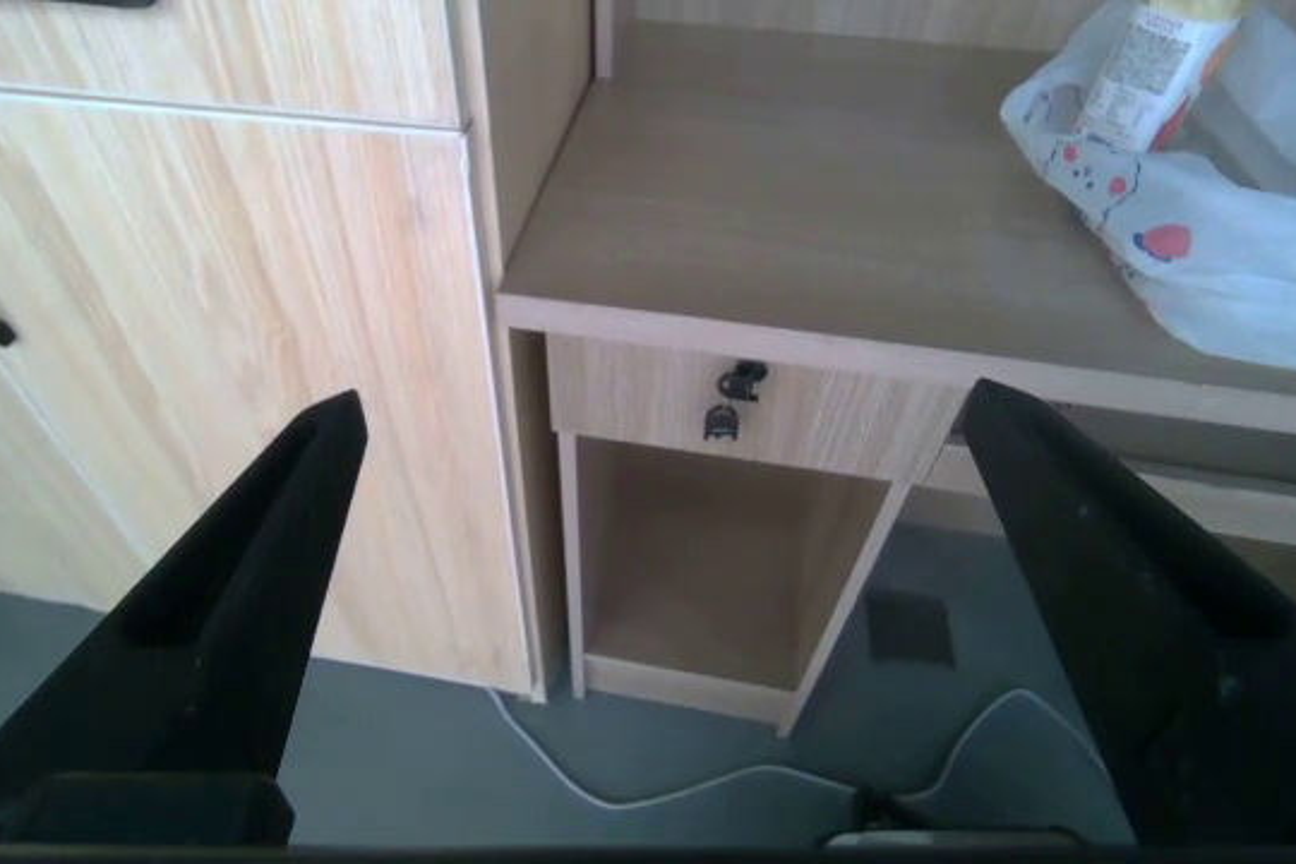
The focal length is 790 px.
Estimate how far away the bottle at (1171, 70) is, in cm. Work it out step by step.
Physical span ≈ 6.2 cm
Edges: (1119, 42), (1201, 87)
Apparent span = sqrt((1201 - 1119)^2 + (87 - 42)^2) = 94 px
Depth = focal length * physical span / apparent span = 790 * 6.2 / 94 = 52.1 cm
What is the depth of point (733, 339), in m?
0.489
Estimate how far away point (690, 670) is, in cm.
92.1
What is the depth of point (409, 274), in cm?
49.5
